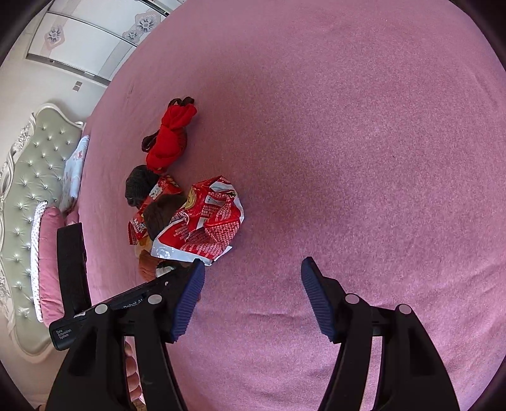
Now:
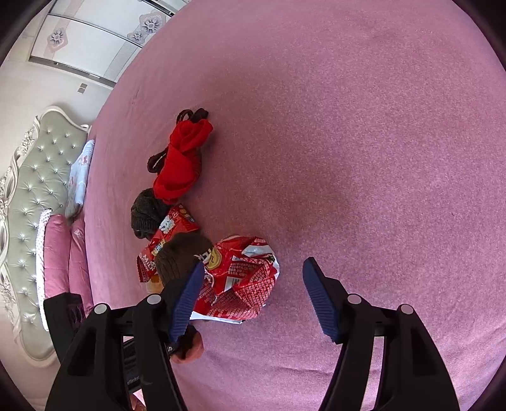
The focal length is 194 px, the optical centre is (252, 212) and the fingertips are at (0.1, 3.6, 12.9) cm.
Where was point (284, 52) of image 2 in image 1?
[257, 47]
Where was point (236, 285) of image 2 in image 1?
[206, 223]
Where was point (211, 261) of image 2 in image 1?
[188, 202]
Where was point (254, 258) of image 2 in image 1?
[220, 193]
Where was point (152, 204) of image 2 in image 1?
[144, 175]
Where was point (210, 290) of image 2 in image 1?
[185, 229]
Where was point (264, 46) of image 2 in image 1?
[242, 43]
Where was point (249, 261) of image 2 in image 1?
[215, 198]
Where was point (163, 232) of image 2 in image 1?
[152, 198]
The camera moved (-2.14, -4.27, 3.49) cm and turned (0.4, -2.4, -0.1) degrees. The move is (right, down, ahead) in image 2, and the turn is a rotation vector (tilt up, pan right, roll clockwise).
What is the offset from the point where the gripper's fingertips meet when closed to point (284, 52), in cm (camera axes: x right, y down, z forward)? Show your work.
Same point in image 1: (257, 47)
Lens distortion: too large to triangulate
Depth by eye ≈ 16.7 cm
Right of the camera ≈ 3.7 cm
Down from the camera ≈ -18.6 cm
Offset = (right, down, depth) − fingertips = (3.7, -18.6, 16.7) − (0.1, 3.6, 12.9) = (3.6, -22.2, 3.8) cm
Between the fingers? no
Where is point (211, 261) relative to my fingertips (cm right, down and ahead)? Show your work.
Same point in image 1: (188, 202)
Lens distortion: small
With the camera's turn undone = (188, 202) rotated by (-0.4, 2.4, 0.1) degrees = (197, 203)
Shift in y = 203 − 261 = -58 px
Pixels from centre = 203 − 212 = -9 px
Depth = (focal length × move down − pixels from centre × move ahead) ÷ shift = (194 × (-4.27) − (-9) × 3.49) ÷ (-58) = (-828.38 − (-31.41)) ÷ (-58) = -796.97 ÷ (-58) = 13.7 cm
Right of the camera ≈ -3.0 cm
Down from the camera ≈ 3.6 cm
Offset = (right, down, depth) − fingertips = (-3.0, 3.6, 13.7) − (0.1, 3.6, 12.9) = (-3.1, 0.0, 0.8) cm
Between the fingers? maybe
